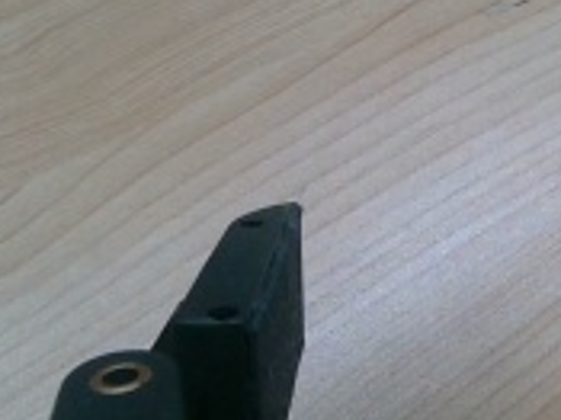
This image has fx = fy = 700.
For this image, determine the depth of the spot at pixel x=508, y=52.
20.1 centimetres
For this image, determine the depth of the spot at pixel x=479, y=62.
20.0 centimetres
For this image, determine the depth of the spot at pixel x=399, y=306.
15.8 centimetres
For this image, determine the depth of the spot at pixel x=498, y=344.
15.0 centimetres
For this image, determine the depth of the spot at pixel x=222, y=36.
21.2 centimetres
